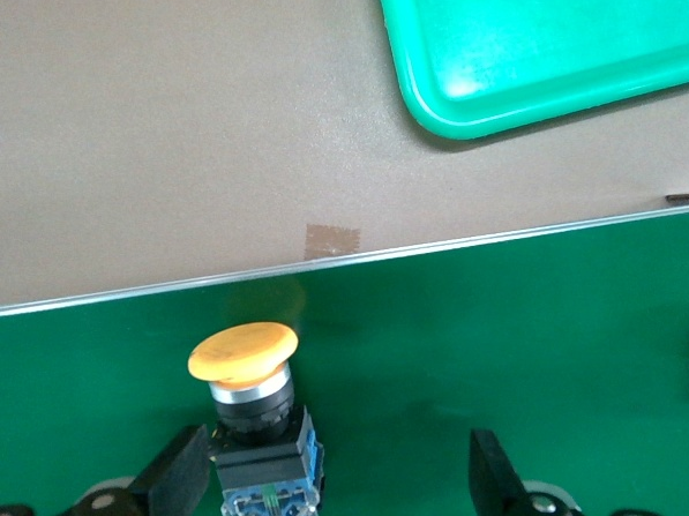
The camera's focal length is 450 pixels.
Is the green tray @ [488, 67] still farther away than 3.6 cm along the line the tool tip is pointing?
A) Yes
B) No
A
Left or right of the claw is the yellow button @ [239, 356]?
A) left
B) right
A
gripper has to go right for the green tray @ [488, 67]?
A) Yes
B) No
A
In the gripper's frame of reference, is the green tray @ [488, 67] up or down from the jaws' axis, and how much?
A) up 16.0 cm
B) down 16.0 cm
A
